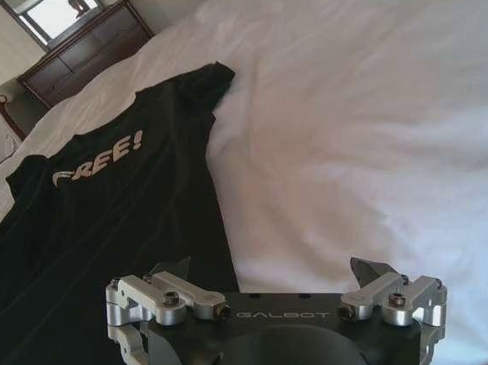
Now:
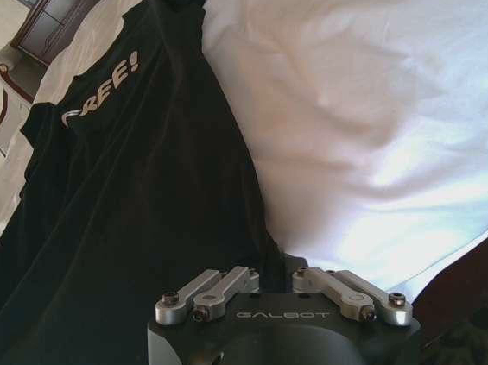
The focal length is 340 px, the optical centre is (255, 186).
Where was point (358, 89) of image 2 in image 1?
[342, 236]
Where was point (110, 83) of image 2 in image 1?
[110, 154]
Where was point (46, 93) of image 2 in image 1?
[39, 136]
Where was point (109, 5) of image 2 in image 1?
[123, 73]
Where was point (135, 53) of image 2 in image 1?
[140, 132]
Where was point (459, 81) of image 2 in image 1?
[429, 252]
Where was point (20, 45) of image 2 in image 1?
[26, 81]
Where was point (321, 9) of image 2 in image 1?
[318, 155]
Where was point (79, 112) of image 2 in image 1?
[71, 175]
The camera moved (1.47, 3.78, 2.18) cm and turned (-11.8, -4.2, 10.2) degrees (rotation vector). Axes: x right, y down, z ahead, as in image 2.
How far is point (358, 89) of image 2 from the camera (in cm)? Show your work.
Match in image 1: (342, 236)
Lens distortion: small
Without the rotation = (342, 236) rotated by (11.8, 4.2, -10.2) degrees = (370, 148)
Parallax in y = 148 - 89 = 59 px
Pixels from centre = 148 - 186 = -38 px
Depth = (focal length * move down - pixels from centre * move ahead) / parallax = (340 * 3.78 - (-38) * 2.18) / 59 = (1285.2 - (-82.84)) / 59 = 1368.04 / 59 = 23.2 cm
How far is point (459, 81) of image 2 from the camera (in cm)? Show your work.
Match in image 1: (429, 252)
Lens distortion: small
Without the rotation = (429, 252) rotated by (11.8, 4.2, -10.2) degrees = (463, 148)
Parallax in y = 148 - 81 = 67 px
Pixels from centre = 148 - 186 = -38 px
Depth = (focal length * move down - pixels from centre * move ahead) / parallax = (340 * 3.78 - (-38) * 2.18) / 67 = (1285.2 - (-82.84)) / 67 = 1368.04 / 67 = 20.4 cm
